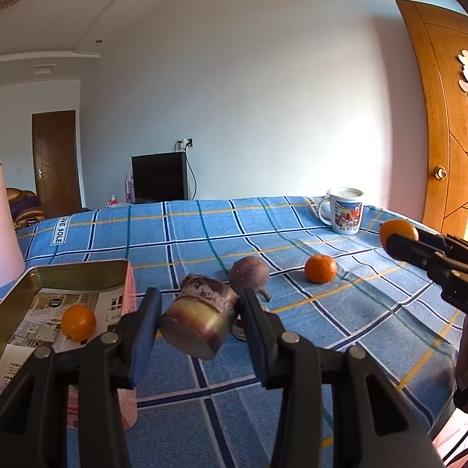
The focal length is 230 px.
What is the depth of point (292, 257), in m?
0.370
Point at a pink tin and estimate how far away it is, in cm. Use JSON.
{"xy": [55, 275], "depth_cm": 26.6}
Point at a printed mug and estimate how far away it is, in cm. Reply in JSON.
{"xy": [344, 211], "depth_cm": 44.9}
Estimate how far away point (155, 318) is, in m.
0.098
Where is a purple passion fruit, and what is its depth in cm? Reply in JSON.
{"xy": [249, 273], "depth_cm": 25.5}
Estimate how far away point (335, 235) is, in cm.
46.9
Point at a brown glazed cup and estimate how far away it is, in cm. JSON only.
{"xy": [199, 323], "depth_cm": 9.3}
